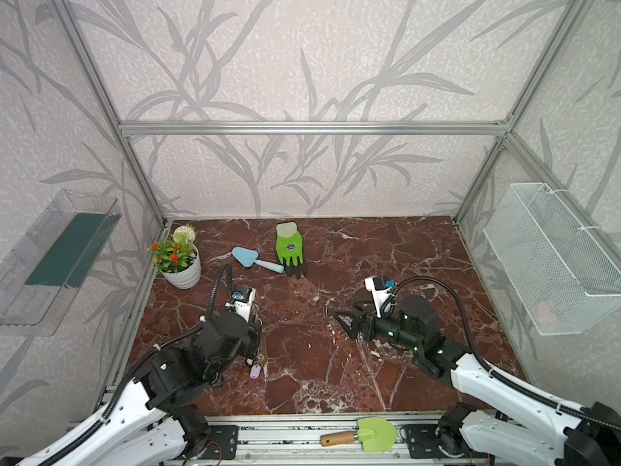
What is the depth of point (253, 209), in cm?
124.8
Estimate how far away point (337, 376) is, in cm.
85.3
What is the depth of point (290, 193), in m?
1.187
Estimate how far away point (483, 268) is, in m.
1.132
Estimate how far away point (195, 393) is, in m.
0.492
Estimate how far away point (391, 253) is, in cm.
112.8
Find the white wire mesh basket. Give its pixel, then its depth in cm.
(561, 288), 77.8 cm
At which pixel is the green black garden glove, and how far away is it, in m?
(289, 240), 1.155 m
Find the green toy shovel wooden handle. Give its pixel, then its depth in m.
(378, 430), 0.760 m
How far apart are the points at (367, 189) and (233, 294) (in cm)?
77.0
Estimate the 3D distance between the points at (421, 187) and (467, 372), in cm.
77.6
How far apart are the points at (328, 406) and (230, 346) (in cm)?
43.2
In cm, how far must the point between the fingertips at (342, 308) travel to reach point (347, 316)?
9.1
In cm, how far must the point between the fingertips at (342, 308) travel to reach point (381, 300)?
11.0
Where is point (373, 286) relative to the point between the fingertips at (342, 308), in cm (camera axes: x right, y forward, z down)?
5.9, -7.2, -6.4
